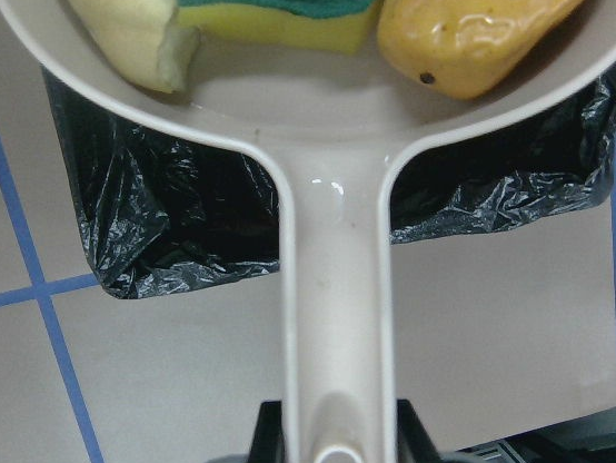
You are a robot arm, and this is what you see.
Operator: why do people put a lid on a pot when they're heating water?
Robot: the lid keeps the heat in so the water boils faster.
Operator: How far from the camera would you say pixel (42, 108) is, in metres?
Robot: 0.360
Operator: When you look at this photo, can you tell me which of the two, the green-and-yellow sponge chunk at (272, 7) or pixel (455, 218), is positioned farther away from the camera that took it?
Robot: pixel (455, 218)
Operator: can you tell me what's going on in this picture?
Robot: a white scoop-like thing with a long handle is holding a few yellowish items over something lined with a black plastic bag, on a pale surface with blue lines.
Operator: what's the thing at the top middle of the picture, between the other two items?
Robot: it's a yellow sponge with a green layer on it.
Operator: Can you see whether the white dustpan at (336, 302) or the pale yellow crescent at (128, 36) is farther from the camera?
Robot: pale yellow crescent
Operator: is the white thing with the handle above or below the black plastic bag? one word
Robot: above
